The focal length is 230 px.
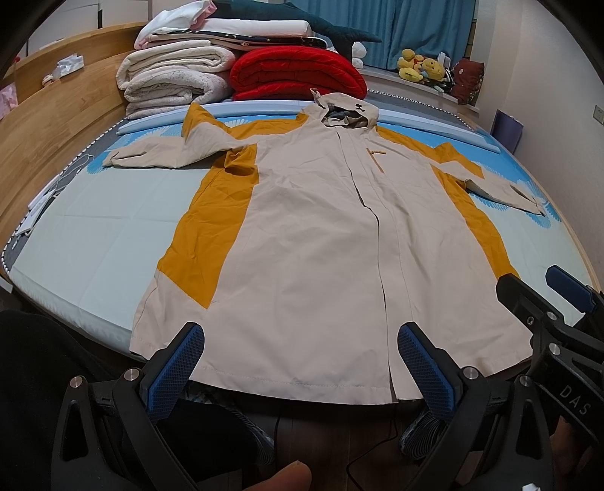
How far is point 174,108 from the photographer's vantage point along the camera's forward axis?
75.3 cm

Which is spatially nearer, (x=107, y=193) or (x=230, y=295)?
(x=230, y=295)

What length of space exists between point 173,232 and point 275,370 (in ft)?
0.898

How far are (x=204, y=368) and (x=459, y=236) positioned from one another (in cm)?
44.6

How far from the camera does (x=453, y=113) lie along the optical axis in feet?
3.714

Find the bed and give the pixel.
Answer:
(94,227)

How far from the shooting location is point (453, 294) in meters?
0.281

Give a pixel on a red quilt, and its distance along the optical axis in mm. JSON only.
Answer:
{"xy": [298, 76], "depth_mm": 728}

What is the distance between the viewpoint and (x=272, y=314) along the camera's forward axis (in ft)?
0.854

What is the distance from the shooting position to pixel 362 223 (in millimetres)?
332

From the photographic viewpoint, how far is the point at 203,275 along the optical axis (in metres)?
0.288

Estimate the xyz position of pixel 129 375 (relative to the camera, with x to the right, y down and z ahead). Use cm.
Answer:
(-6.7, 4.6, 6.4)

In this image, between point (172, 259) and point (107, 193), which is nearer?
point (172, 259)

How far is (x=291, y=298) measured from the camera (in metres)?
0.272

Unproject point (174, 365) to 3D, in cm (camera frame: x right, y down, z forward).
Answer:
(-5.2, 4.5, 7.8)

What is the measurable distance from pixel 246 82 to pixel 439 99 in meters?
1.253

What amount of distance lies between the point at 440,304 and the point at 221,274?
0.297 metres

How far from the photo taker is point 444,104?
1100 mm

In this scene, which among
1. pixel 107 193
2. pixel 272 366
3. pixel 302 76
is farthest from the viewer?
pixel 302 76
